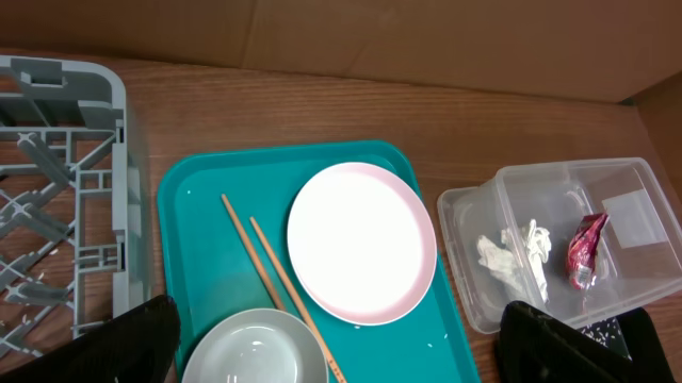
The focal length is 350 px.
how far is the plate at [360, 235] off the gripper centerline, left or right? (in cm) 2.2 centimetres to the right
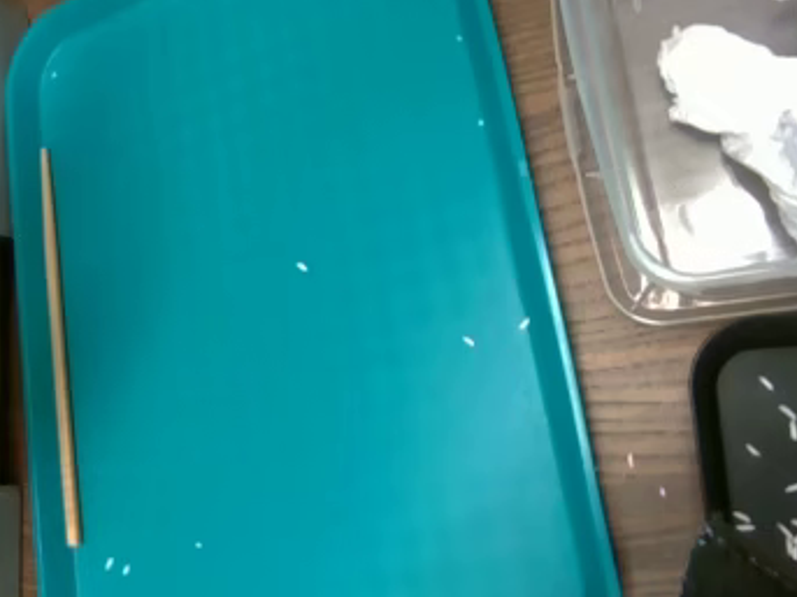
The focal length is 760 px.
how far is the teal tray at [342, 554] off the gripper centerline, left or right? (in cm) 1.0 centimetres to the right
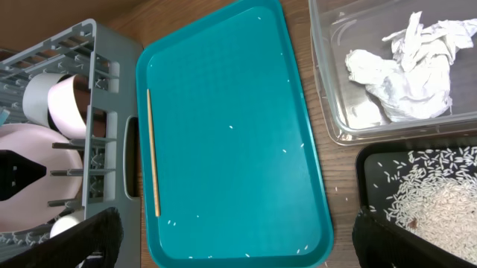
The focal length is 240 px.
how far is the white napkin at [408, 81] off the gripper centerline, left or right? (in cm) 18.4 centimetres to the right
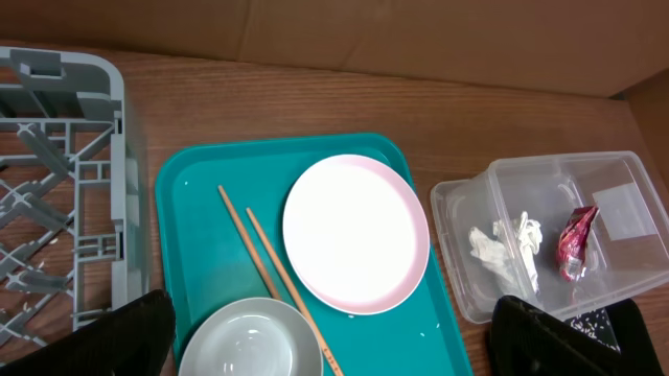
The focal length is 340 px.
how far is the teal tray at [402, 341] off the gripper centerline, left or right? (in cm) 7.8 centimetres to the right
